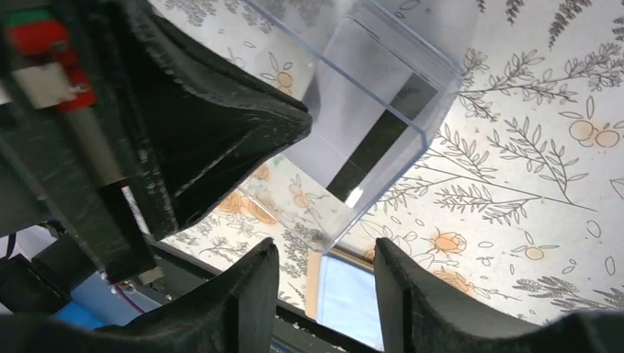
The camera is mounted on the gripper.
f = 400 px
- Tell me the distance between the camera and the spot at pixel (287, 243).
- 324 mm.
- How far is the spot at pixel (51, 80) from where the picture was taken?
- 75 mm.
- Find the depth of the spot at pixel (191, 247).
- 415 mm.
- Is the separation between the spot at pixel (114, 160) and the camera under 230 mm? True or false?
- True.
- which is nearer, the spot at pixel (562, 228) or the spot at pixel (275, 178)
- The spot at pixel (562, 228).
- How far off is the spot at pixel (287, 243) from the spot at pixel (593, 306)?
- 211 mm.
